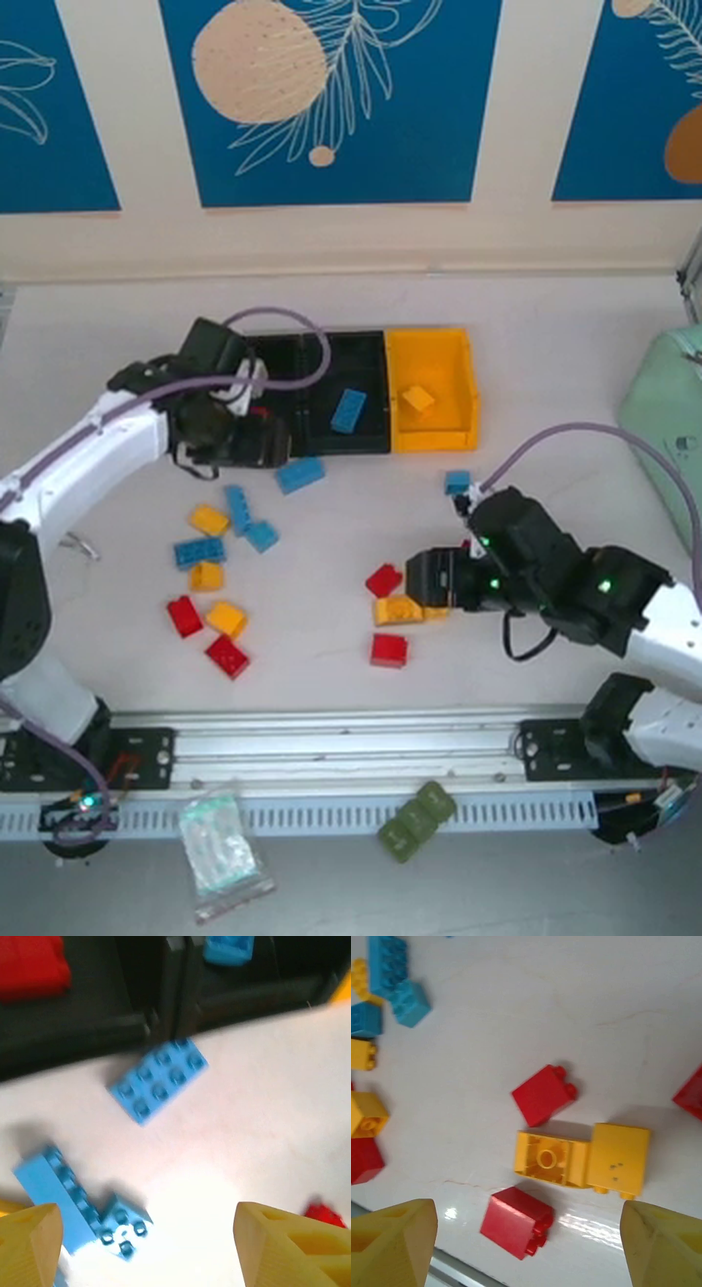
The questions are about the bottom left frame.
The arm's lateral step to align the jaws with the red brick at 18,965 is 6.9 centimeters left.
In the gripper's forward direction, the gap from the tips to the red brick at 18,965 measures 10.1 centimeters.
